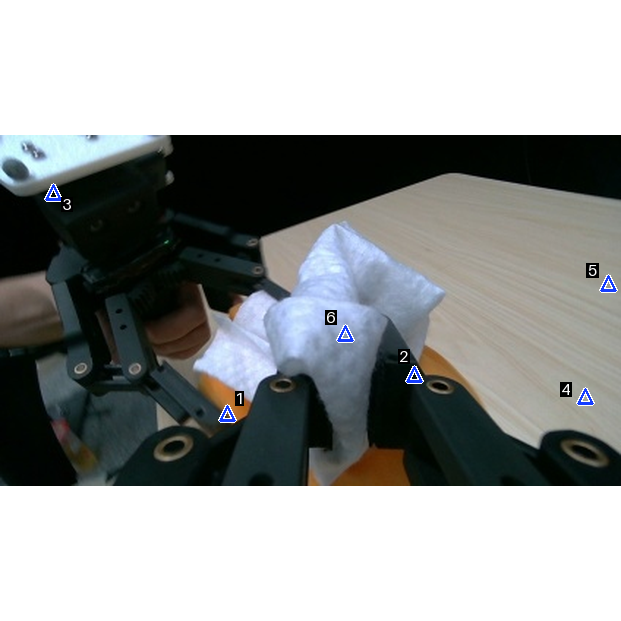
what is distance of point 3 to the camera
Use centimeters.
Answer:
13.3 centimeters.
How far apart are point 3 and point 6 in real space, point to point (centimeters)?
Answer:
14.1 centimeters.
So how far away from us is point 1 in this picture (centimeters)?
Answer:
10.7 centimeters.
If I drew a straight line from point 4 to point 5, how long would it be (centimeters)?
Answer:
15.0 centimeters.
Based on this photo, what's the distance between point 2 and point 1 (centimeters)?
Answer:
6.5 centimeters.
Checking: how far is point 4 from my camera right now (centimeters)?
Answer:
20.8 centimeters.
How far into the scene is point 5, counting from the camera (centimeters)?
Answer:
29.2 centimeters.
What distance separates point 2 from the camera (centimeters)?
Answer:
7.3 centimeters.
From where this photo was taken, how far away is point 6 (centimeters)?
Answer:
7.4 centimeters.
